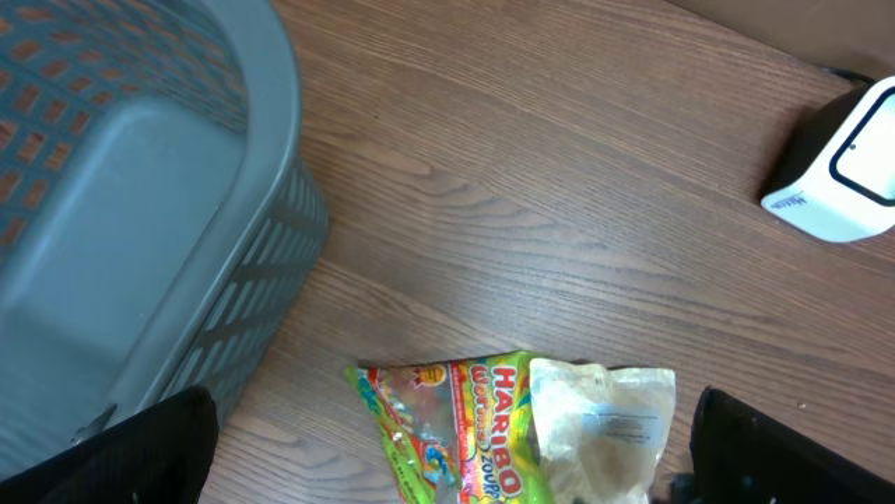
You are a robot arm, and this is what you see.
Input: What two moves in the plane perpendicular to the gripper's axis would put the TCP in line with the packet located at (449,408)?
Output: left 0.002 metres, down 0.217 metres
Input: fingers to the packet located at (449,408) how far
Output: 0.309 metres
